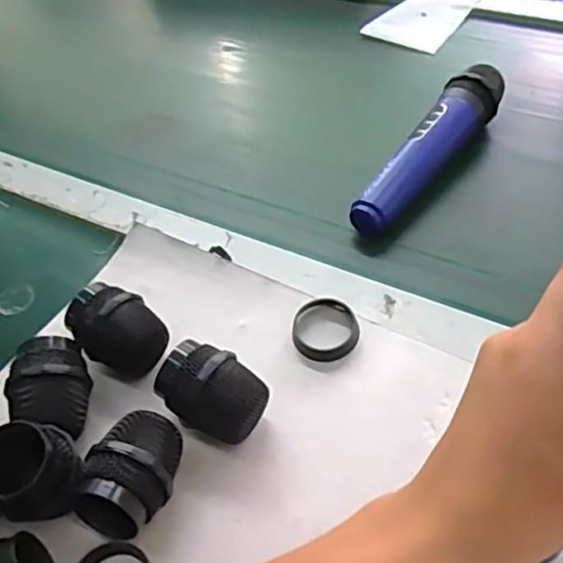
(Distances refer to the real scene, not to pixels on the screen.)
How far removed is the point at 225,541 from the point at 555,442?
0.197 m

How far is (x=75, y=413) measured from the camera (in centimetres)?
38.3

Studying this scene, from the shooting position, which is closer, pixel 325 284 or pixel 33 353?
pixel 33 353

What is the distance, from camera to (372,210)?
483 mm

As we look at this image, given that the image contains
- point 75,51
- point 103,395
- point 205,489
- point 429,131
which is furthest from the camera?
point 75,51

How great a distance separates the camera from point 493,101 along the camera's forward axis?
550 millimetres

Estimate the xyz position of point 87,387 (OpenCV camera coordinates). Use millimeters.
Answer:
(-117, 64, 392)

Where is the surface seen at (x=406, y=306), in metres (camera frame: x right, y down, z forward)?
(0.085, 0.017, 0.440)

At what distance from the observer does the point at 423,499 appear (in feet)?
0.775

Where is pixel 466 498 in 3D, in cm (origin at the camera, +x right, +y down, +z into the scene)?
(6.4, 7.5, 22.5)

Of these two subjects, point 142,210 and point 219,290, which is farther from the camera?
point 142,210

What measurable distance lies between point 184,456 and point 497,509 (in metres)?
0.197

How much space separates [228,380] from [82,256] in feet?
0.629

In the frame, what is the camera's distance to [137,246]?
0.490 meters

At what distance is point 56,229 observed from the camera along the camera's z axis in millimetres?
521

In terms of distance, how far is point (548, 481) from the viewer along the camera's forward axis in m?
0.219

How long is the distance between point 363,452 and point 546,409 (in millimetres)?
167

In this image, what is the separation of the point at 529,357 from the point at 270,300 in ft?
0.807

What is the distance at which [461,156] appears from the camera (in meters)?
0.541

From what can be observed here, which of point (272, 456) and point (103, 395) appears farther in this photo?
point (103, 395)

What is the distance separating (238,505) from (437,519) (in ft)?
0.520

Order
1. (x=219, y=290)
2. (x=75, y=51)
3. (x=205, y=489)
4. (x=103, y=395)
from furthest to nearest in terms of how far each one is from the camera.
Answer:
(x=75, y=51) → (x=219, y=290) → (x=103, y=395) → (x=205, y=489)

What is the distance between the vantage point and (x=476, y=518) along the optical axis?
22.2 centimetres
